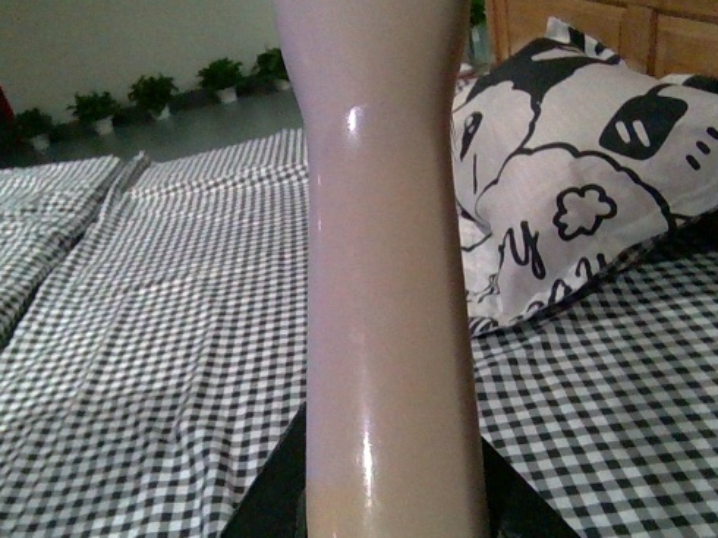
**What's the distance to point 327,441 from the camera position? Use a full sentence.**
The distance from the camera to point 327,441 is 76 millimetres.

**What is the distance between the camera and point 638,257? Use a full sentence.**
In this image, the depth of point 638,257 is roughly 714 millimetres.

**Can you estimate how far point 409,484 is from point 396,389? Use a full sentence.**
The real-world distance between point 396,389 and point 409,484 is approximately 12 millimetres.

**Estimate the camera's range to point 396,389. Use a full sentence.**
In camera coordinates, point 396,389 has a depth of 77 millimetres.

